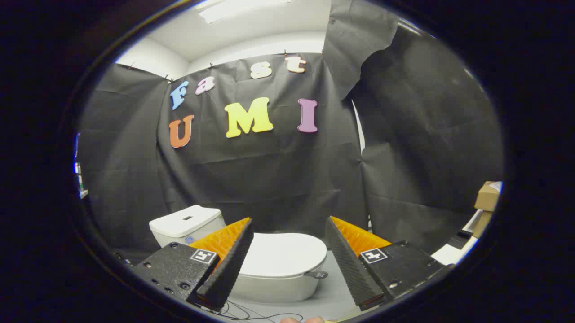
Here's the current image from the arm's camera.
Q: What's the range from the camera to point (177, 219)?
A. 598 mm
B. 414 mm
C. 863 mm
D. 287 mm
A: B. 414 mm
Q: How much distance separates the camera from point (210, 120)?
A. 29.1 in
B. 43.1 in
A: B. 43.1 in
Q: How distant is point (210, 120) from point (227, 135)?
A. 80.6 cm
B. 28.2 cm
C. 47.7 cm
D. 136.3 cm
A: B. 28.2 cm
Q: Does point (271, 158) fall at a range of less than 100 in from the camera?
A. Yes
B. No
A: A. Yes
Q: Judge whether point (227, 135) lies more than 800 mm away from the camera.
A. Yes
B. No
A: A. Yes
